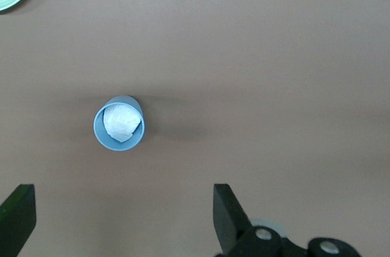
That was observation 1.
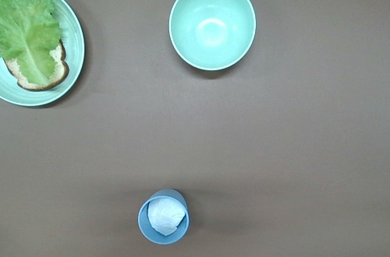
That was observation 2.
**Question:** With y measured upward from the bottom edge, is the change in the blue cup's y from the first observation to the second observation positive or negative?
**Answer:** negative

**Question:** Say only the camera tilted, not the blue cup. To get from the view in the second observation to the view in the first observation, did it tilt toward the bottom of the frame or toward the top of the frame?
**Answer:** toward the bottom of the frame

